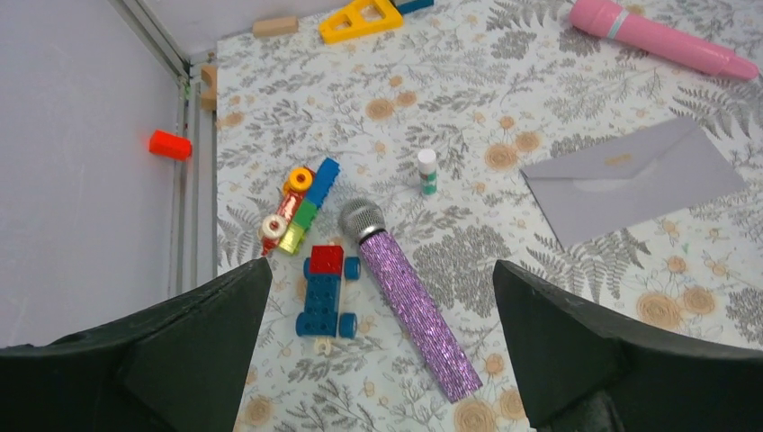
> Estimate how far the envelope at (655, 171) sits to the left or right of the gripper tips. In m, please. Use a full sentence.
For the fingers to line up with the envelope at (655, 171), the hand should shift 0.32 metres right.
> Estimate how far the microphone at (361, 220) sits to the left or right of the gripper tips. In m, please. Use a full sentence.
For the fingers to line up with the microphone at (361, 220), the hand should shift 0.02 metres left.
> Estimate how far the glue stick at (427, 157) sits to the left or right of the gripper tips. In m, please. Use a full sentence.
For the fingers to line up with the glue stick at (427, 157), the hand should shift 0.05 metres right.
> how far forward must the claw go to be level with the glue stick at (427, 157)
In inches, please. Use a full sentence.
Moving straight along its axis, the tool tip reaches the level of the glue stick at (427, 157) after 9 inches.
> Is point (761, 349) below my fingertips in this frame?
Yes.
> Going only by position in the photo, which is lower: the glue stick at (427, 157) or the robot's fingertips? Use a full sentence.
The robot's fingertips are lower in the photo.
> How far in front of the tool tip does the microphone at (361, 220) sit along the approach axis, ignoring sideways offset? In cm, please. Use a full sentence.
The remaining forward travel before the fingers are even with the microphone at (361, 220) is 19 centimetres.
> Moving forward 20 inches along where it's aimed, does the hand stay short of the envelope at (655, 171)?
No.
